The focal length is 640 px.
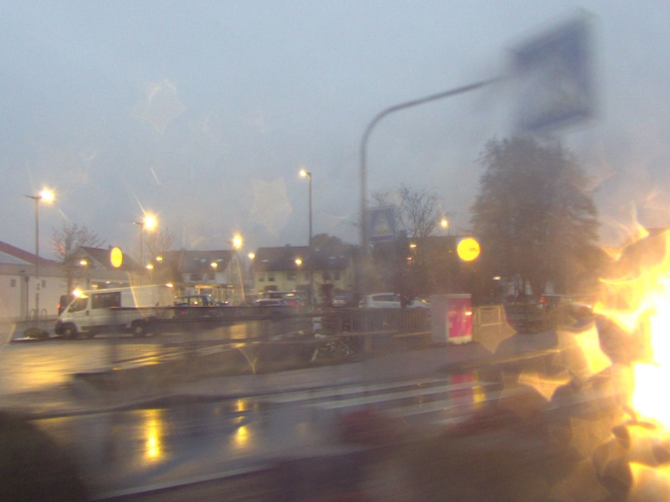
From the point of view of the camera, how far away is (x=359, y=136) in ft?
50.8

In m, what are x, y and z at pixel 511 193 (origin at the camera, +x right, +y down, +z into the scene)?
(1.47, -0.46, 5.58)

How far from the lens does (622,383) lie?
9694 millimetres

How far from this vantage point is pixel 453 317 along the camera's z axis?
63.2 feet

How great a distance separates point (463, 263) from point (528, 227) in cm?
4877

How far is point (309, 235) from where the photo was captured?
997 inches

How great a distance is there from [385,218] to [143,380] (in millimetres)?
7160

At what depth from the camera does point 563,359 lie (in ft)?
17.0

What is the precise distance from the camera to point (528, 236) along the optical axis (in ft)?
18.2

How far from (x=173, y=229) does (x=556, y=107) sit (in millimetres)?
37077

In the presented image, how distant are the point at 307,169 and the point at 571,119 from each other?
20.6 m

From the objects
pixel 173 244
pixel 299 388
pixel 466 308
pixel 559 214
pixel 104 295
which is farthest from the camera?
pixel 173 244

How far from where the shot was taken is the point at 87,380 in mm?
9810

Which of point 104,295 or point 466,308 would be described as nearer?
point 466,308

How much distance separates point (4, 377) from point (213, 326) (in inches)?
200

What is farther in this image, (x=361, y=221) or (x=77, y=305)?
(x=77, y=305)

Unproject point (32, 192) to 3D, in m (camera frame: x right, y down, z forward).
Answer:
(-13.68, -2.54, 28.06)

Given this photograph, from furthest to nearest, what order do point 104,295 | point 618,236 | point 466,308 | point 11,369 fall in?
point 104,295 > point 466,308 > point 11,369 > point 618,236

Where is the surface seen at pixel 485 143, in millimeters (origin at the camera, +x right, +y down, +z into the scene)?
(1273, -883, 5651)

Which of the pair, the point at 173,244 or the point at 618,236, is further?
the point at 173,244

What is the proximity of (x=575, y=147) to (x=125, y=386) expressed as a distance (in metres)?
7.38

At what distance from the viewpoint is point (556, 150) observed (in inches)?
209

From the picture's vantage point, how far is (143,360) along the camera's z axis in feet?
36.2
